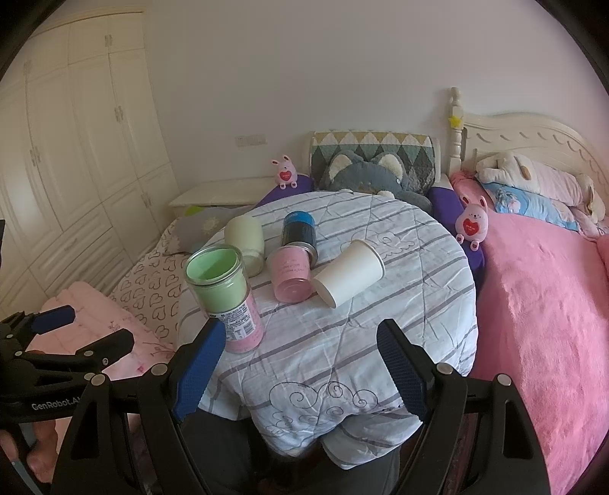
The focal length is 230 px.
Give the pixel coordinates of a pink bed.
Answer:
(541,304)

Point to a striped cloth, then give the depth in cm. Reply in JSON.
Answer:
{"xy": [399, 304], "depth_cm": 31.2}

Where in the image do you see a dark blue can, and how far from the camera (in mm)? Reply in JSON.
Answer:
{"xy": [299, 230], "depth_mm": 403}

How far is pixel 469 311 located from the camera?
28.7 centimetres

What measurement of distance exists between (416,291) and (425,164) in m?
0.949

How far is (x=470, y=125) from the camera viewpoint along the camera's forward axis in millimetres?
852

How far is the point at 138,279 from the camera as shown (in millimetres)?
1175

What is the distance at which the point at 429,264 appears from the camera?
0.367m

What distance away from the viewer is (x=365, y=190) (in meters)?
1.011

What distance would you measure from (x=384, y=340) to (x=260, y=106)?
5.285 feet

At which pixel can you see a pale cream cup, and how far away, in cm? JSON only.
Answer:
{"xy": [245, 244], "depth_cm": 38.9}

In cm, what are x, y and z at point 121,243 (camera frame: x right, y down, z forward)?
(-146.0, -13.8, 150.1)

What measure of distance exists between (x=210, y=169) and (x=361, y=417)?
1.956 meters

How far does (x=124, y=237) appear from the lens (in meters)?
1.526

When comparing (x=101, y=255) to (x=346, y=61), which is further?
(x=101, y=255)

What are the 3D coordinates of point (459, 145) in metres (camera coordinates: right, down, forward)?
(0.869, -0.628, 0.953)

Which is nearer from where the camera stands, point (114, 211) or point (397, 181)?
point (397, 181)

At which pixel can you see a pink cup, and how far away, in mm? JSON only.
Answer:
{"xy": [291, 277], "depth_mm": 322}

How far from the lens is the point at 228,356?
11.35 inches

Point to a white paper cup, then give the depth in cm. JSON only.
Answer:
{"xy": [348, 272], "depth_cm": 31.3}

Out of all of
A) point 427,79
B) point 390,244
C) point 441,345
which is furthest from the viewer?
point 427,79

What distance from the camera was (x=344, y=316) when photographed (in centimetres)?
31.6

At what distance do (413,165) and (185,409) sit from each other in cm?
123.3
